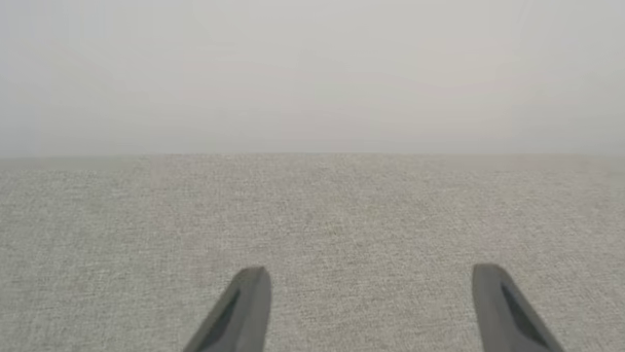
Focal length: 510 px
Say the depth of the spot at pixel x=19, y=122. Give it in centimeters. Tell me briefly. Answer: 48.1 cm, roughly.
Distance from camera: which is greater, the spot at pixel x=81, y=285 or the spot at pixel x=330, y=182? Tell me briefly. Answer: The spot at pixel x=330, y=182 is further away.
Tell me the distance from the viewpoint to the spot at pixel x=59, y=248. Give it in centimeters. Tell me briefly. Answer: Looks like 27.1 cm.
